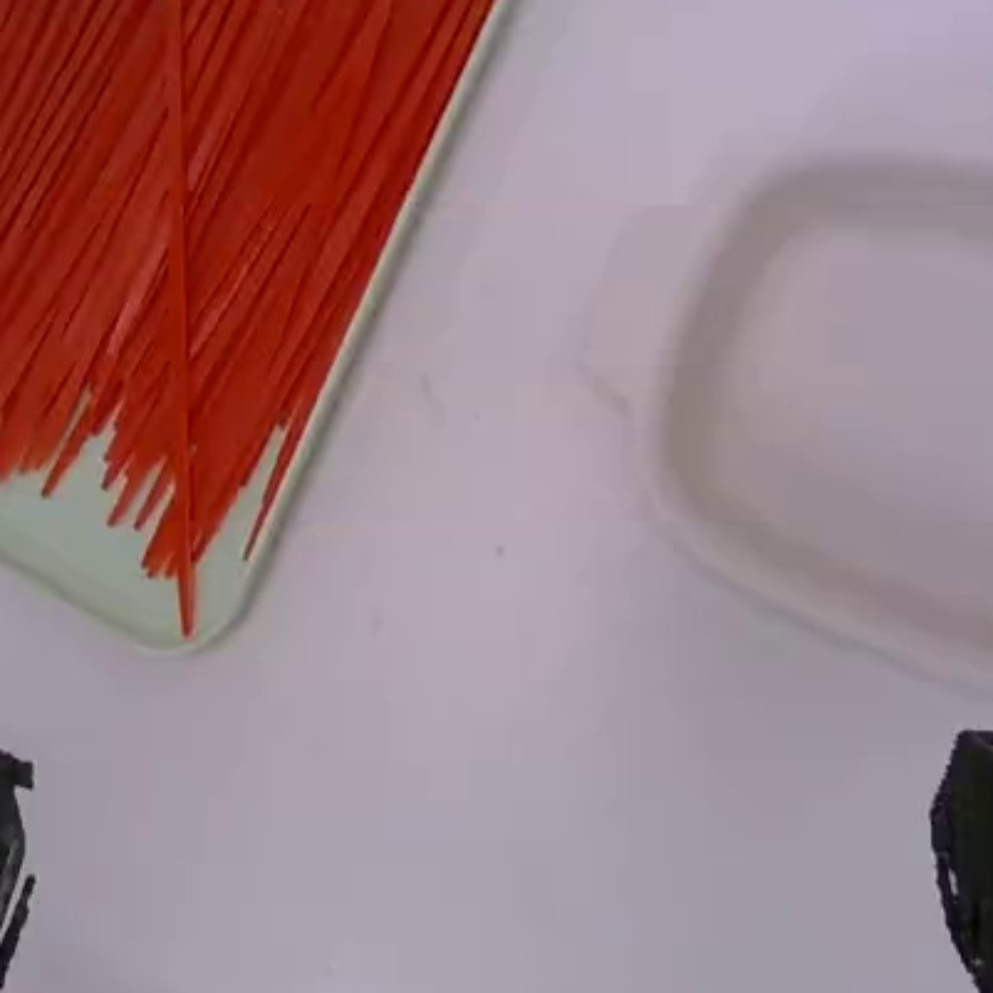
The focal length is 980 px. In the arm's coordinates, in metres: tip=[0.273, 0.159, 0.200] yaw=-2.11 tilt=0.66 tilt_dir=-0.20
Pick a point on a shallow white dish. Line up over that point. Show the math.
Shallow white dish: pixel (952, 402)
Spot straight below the gripper: (671, 657)
Gap right in the image ≈ 0.091 m
Gap up in the image ≈ 0.079 m
Image right, in the arm's axes = (cos(yaw), sin(yaw)) = (cos(-2.11), sin(-2.11)) = (-0.513, -0.858)
Image up, in the arm's axes = (-sin(yaw), cos(yaw)) = (0.858, -0.513)
Move = gap right * image right + gap up * image up = 0.091 * (-0.513, -0.858) + 0.079 * (0.858, -0.513) = (0.021, -0.119) m
Target = tip + move = (0.273, 0.159) + (0.021, -0.119) = (0.294, 0.040) m
Distance to move = sqrt(0.021^2 + (-0.119)^2) = 0.121 m
Already lined up (within 0.02 m)? 0.121 >= 0.02, so no
